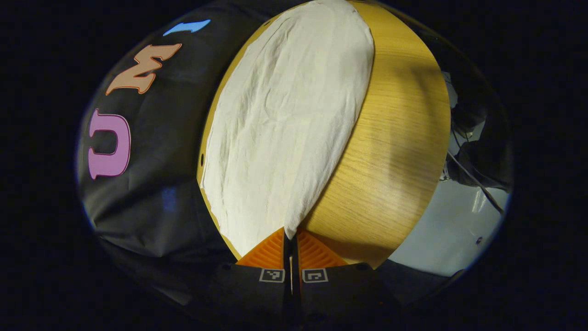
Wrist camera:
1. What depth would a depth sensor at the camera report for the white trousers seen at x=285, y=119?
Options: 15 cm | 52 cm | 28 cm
15 cm
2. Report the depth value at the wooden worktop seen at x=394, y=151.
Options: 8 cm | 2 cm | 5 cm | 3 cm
8 cm
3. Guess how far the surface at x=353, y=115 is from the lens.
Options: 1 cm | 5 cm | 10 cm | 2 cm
10 cm
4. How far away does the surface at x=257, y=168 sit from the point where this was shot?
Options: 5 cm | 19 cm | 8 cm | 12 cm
19 cm
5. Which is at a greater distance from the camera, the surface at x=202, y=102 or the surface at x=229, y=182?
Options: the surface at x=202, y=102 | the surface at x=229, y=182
the surface at x=202, y=102
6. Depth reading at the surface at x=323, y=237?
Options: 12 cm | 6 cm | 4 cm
12 cm
